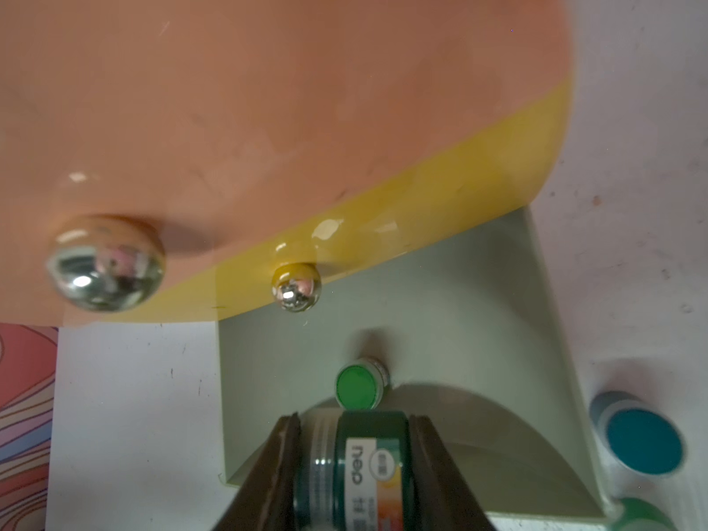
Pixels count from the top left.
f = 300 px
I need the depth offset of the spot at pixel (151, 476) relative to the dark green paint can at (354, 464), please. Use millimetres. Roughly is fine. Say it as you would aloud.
Three hundred five millimetres.
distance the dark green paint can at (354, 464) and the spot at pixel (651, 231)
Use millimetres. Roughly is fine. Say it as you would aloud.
Two hundred thirty-one millimetres.
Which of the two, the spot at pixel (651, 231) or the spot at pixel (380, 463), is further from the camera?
The spot at pixel (651, 231).
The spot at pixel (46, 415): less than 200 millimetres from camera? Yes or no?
No.
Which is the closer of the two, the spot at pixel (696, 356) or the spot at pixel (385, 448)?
The spot at pixel (385, 448).
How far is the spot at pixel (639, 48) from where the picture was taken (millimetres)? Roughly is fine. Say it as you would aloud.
Two hundred one millimetres.
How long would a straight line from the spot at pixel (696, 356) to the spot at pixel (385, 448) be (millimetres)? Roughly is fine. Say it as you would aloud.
Two hundred sixteen millimetres.
